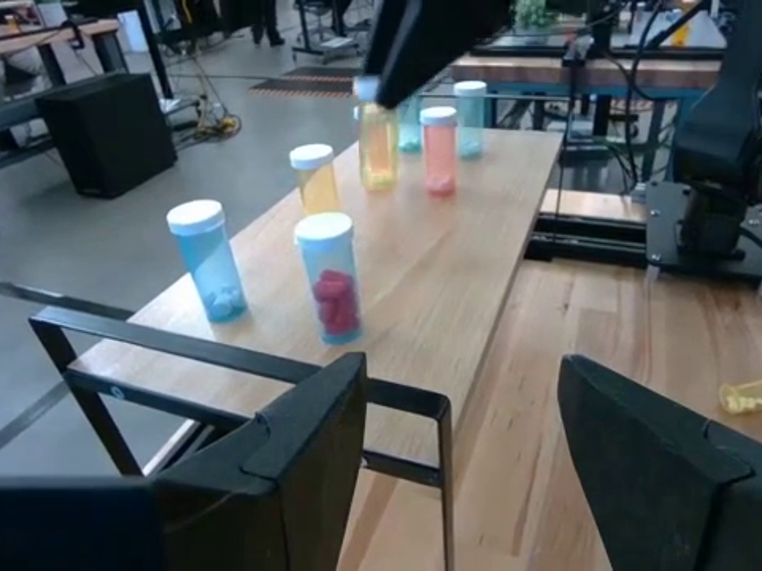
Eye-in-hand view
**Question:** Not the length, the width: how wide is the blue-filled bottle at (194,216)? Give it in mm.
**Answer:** 22 millimetres

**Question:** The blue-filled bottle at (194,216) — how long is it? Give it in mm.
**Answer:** 65 millimetres

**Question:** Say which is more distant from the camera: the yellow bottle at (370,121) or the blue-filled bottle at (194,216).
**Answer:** the yellow bottle

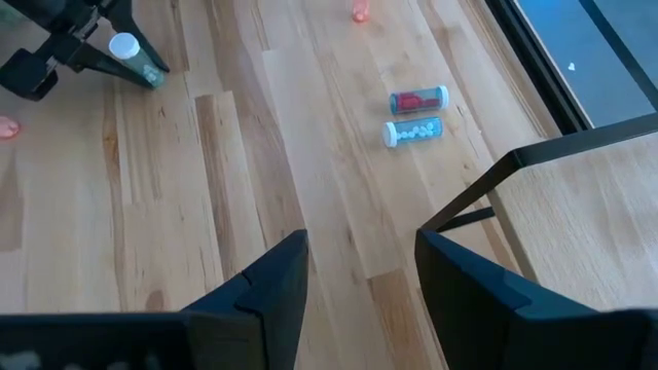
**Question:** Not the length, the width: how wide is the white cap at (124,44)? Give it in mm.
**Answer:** 28 millimetres

